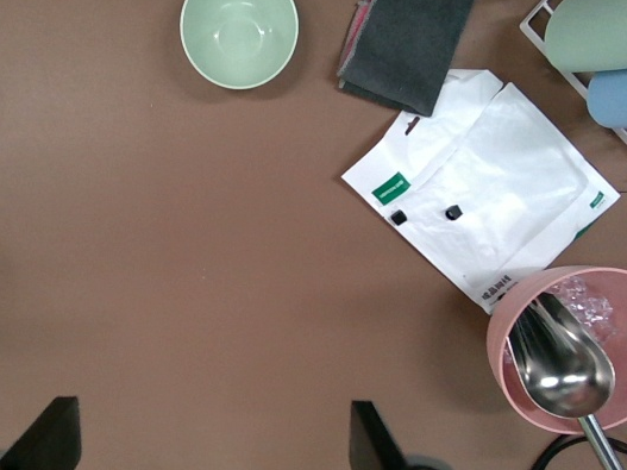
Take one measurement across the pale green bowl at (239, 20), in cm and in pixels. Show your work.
Actual size ~ 12.1 cm
Opposite edges: (180, 26), (298, 26)
Size in pixels = 298 - 180 = 118 px
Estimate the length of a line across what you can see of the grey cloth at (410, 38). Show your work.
Actual size ~ 10.8 cm
Opposite edges: (364, 21), (453, 55)
Size in pixels = sqrt((453 - 364)**2 + (55 - 21)**2) = 95 px
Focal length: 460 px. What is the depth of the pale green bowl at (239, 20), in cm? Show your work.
Depth = focal length * actual size / size in pixels = 460 * 12.1 / 118 = 47.2 cm
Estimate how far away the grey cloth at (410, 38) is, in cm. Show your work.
Depth = focal length * actual size / size in pixels = 460 * 10.8 / 95 = 52.3 cm
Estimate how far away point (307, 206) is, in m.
0.56
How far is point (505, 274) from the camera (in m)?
0.57
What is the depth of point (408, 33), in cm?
50.5
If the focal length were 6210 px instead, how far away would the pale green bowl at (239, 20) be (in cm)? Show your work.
Depth = focal length * actual size / size in pixels = 6210 * 12.1 / 118 = 636.8 cm
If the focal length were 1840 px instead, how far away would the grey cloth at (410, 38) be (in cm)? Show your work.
Depth = focal length * actual size / size in pixels = 1840 * 10.8 / 95 = 209.2 cm
